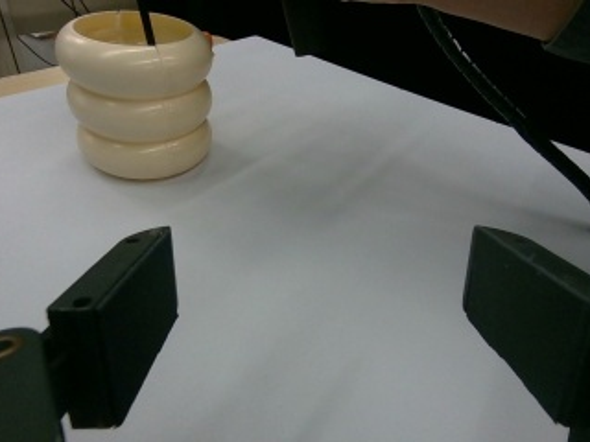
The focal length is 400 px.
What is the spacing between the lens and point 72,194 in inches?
11.16

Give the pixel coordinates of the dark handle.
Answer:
(148, 28)

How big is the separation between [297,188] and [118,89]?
0.148 m

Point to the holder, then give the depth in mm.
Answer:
(139, 94), 256 mm

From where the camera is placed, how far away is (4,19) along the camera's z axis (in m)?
1.302

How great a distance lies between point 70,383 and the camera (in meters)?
0.067

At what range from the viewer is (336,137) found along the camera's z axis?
40.2 cm

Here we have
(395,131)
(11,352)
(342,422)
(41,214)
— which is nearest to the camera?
(11,352)

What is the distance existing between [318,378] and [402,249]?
0.399 ft

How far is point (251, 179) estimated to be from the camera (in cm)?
32.7

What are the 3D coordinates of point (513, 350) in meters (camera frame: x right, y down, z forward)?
(0.046, 0.028, 0.085)

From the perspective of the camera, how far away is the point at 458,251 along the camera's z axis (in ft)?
0.963

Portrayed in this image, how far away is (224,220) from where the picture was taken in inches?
11.20

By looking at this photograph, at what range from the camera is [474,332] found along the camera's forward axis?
0.785 feet

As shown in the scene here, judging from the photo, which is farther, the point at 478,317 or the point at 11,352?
the point at 478,317

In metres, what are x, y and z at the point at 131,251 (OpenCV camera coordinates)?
(-0.035, 0.007, 0.085)

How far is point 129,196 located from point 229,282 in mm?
110

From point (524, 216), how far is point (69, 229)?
350 millimetres

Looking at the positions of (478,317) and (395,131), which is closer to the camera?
(478,317)
